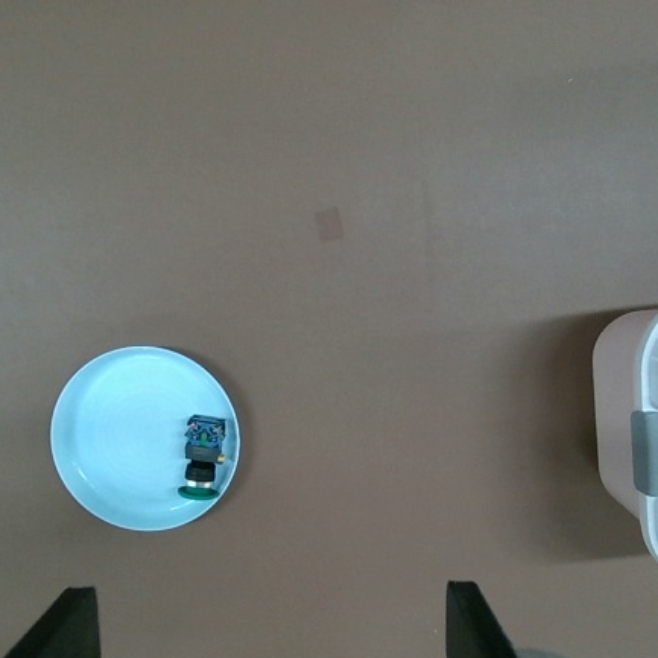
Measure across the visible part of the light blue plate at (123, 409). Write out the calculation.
Actual span ≈ 18.3 cm
Edges: (145, 347), (145, 529)
Apparent span = 529 - 347 = 182 px
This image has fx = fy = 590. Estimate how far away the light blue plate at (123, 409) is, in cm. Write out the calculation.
Distance = focal length × actual span / apparent span = 590 × 18.3 / 182 = 59.3 cm
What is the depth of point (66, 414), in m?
0.579
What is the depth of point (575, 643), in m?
0.620
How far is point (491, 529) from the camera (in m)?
0.606
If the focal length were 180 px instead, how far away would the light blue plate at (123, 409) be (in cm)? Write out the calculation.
Distance = focal length × actual span / apparent span = 180 × 18.3 / 182 = 18.1 cm
